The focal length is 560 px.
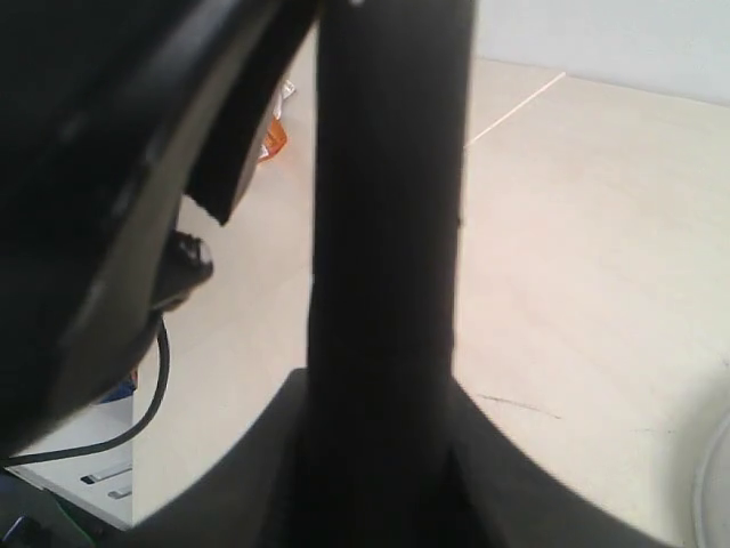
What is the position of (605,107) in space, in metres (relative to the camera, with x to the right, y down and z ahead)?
(0.278, -0.167, 0.652)

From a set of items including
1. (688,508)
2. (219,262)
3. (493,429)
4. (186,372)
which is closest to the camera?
(493,429)

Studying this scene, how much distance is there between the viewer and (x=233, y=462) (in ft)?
0.263

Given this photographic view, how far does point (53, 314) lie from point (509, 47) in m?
0.865

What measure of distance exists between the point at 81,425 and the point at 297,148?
763 millimetres

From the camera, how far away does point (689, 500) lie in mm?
319

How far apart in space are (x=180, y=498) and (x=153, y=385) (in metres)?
0.698

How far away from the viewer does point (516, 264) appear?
537 millimetres

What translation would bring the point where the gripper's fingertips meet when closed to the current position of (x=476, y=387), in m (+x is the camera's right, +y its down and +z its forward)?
(0.090, 0.075, 0.335)

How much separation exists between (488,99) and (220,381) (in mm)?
530

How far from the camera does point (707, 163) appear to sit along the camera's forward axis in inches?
19.99

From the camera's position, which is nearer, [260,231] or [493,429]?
[493,429]

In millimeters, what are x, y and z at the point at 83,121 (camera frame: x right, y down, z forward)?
(-32, -15, 65)

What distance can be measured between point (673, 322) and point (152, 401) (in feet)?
1.858

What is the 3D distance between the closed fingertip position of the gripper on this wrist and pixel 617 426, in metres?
0.315

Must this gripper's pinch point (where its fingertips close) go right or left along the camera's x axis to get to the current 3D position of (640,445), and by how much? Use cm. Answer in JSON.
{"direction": "right", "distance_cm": 17.3}

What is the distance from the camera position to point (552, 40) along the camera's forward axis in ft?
2.414

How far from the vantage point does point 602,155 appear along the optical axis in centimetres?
59.1

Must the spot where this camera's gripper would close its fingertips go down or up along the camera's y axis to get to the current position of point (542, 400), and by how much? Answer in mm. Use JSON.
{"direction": "down", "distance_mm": 75}

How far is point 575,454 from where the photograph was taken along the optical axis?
0.375m

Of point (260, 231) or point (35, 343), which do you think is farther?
point (260, 231)

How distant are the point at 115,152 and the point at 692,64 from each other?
636 mm

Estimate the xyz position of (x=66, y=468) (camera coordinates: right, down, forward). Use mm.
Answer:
(-658, 478, 1260)

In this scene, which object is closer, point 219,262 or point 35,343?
point 35,343

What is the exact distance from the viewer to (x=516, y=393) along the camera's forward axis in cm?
43.3

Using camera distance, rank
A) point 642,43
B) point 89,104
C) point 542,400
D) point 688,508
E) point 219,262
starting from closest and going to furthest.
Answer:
point 89,104 → point 688,508 → point 542,400 → point 642,43 → point 219,262

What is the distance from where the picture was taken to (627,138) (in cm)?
59.0
